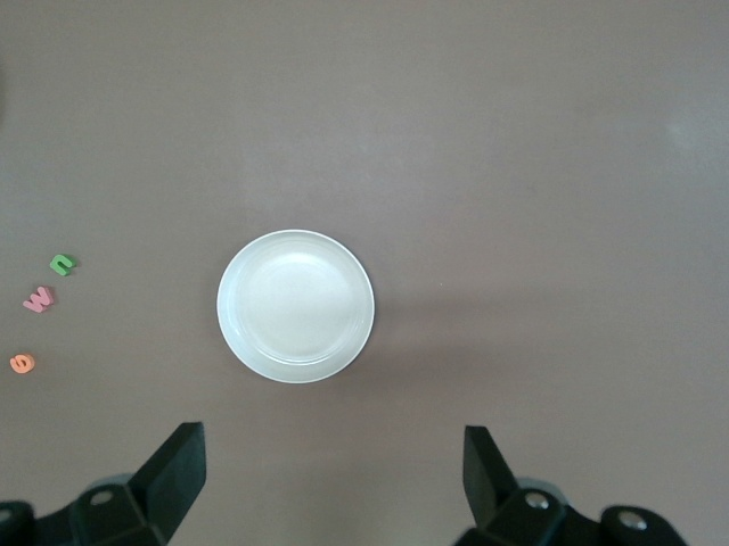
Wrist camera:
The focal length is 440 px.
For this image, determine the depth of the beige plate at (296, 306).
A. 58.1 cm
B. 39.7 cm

A.

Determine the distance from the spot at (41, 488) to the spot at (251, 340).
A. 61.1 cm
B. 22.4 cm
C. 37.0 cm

C.

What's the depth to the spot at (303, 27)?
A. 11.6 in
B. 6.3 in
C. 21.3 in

C.

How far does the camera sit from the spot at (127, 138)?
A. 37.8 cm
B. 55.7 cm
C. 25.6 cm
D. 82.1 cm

B.

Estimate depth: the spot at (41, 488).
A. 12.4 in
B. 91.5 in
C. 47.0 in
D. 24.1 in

D.

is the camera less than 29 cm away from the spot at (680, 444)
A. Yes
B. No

B.

